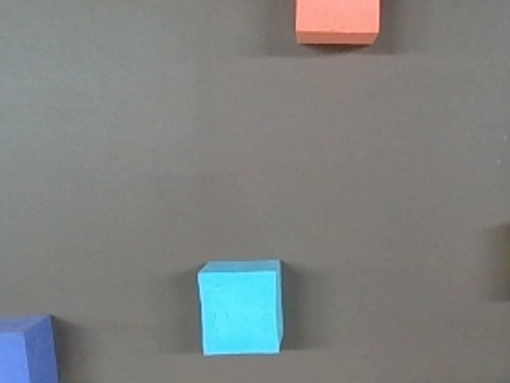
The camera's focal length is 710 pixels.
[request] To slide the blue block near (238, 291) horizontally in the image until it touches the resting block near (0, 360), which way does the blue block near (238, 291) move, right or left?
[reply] left
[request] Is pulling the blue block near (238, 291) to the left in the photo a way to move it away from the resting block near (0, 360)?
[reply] no
